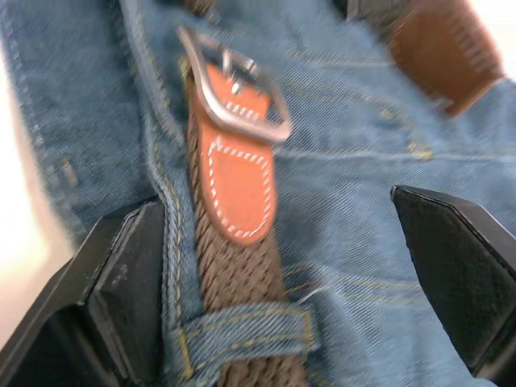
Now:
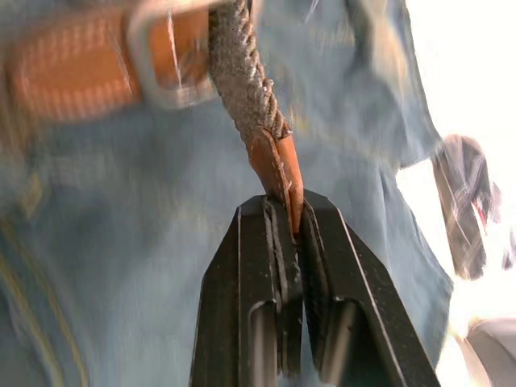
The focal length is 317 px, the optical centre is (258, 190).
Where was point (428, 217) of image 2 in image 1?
out of view
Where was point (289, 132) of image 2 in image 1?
moved
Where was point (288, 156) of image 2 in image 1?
moved
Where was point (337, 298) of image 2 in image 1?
on the gripper
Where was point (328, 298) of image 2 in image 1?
on the gripper
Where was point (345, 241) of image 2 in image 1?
on the gripper
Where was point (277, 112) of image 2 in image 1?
moved
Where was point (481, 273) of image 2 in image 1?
out of view
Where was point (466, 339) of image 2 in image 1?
out of view
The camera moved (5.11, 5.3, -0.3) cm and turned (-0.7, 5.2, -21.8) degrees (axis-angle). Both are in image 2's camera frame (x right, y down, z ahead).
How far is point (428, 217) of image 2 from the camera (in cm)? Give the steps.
Same point in image 1: out of view, so can't triangulate
Depth ≈ 39.3 cm
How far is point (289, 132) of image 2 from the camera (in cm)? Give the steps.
Same point in image 1: it moved, so can't triangulate
Depth ≈ 8.9 cm
